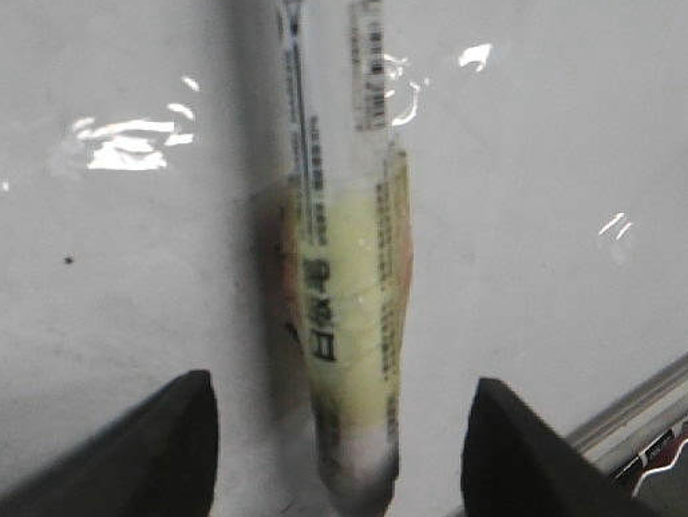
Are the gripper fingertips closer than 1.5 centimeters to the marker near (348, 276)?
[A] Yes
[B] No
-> B
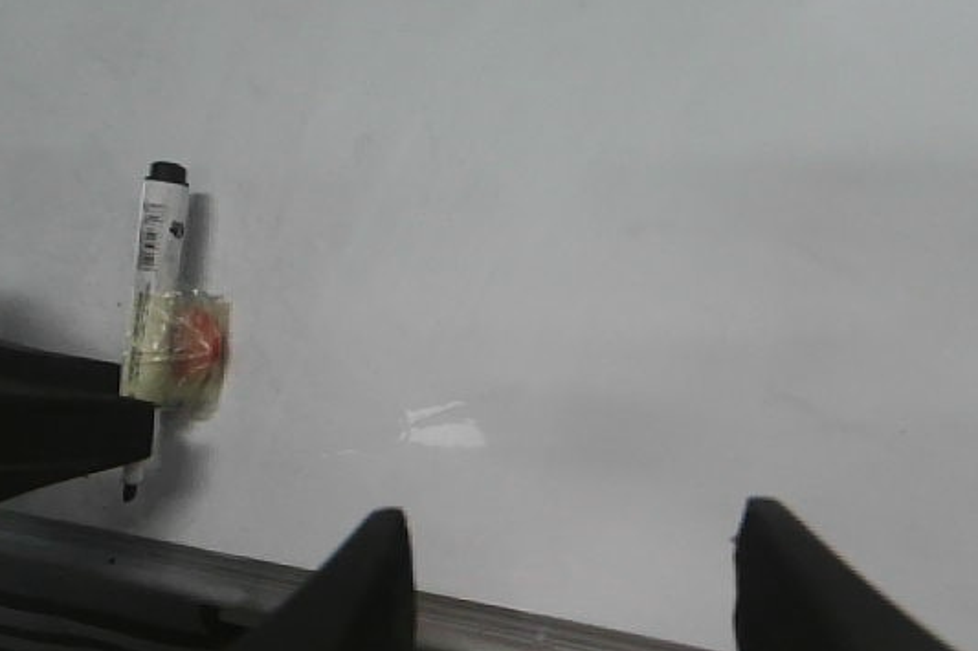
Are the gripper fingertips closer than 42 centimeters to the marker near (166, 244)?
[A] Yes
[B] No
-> A
